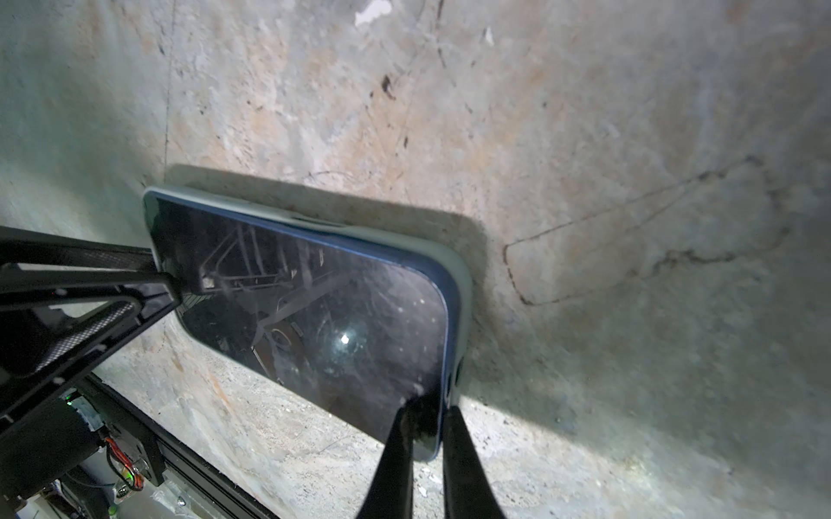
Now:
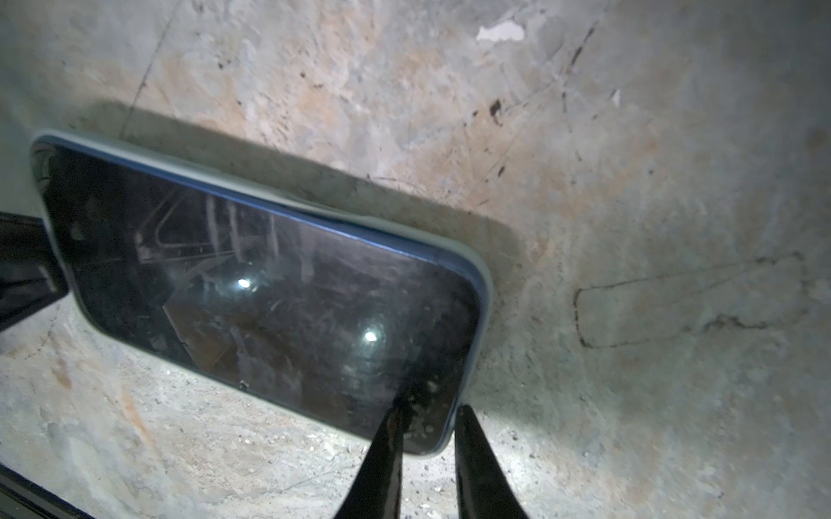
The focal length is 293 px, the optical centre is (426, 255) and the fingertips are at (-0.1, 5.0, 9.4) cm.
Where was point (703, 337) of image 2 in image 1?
[656, 280]
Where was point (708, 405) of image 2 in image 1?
[684, 361]
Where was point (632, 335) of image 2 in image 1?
[572, 287]
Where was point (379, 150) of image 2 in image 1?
[311, 149]
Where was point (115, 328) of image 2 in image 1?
[197, 333]
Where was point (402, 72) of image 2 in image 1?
[310, 76]
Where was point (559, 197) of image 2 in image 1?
[461, 154]
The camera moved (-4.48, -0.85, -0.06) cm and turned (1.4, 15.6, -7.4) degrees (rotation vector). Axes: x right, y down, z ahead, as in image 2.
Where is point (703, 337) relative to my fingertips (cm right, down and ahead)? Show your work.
Match in image 1: (656, 280)
Lens distortion: small
Without the rotation = (656, 280) rotated by (-1.4, -15.6, 7.4) degrees = (544, 304)
Disparity in x = 544 − 703 = -159 px
Pixels from centre = 544 − 426 = 118 px
Depth = (focal length × move right − pixels from centre × move ahead) / disparity = (293 × (-4.48) − 118 × (-0.06)) / (-159) = (-1312.64 − (-7.08)) / (-159) = -1305.56 / (-159) = 8.2 cm
Right of the camera ≈ 7.7 cm
Down from the camera ≈ 2.1 cm
Offset = (right, down, depth) − fingertips = (7.7, 2.1, 8.2) − (-0.1, 5.0, 9.4) = (7.8, -2.9, -1.2) cm
Would the fingertips close on that exact spot? no
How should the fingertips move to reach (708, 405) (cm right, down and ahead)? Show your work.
Match in image 1: (684, 361)
Lens distortion: small
Without the rotation = (684, 361) rotated by (-1.4, -15.6, 7.4) degrees = (556, 374)
Disparity in x = 556 − 708 = -152 px
Pixels from centre = 556 − 426 = 130 px
Depth = (focal length × move right − pixels from centre × move ahead) / disparity = (293 × (-4.48) − 130 × (-0.06)) / (-152) = (-1312.64 − (-7.8)) / (-152) = -1304.84 / (-152) = 8.6 cm
Right of the camera ≈ 8.2 cm
Down from the camera ≈ 4.1 cm
Offset = (right, down, depth) − fingertips = (8.2, 4.1, 8.6) − (-0.1, 5.0, 9.4) = (8.3, -0.9, -0.8) cm
Would the fingertips close on that exact spot? no
